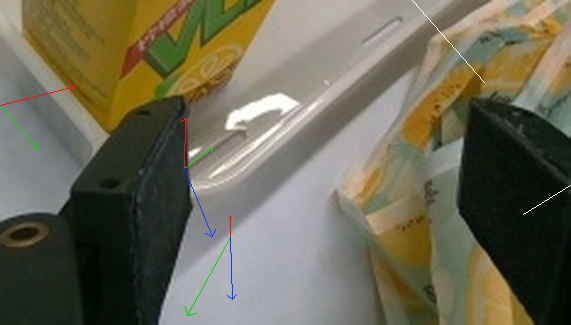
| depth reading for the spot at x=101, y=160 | 8 cm |
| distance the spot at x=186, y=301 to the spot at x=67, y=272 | 12 cm |
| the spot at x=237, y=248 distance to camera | 19 cm |
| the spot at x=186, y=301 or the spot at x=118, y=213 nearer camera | the spot at x=118, y=213 |
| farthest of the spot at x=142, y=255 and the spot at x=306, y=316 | the spot at x=306, y=316 |
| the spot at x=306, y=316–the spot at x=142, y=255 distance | 12 cm |
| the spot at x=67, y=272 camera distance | 6 cm |
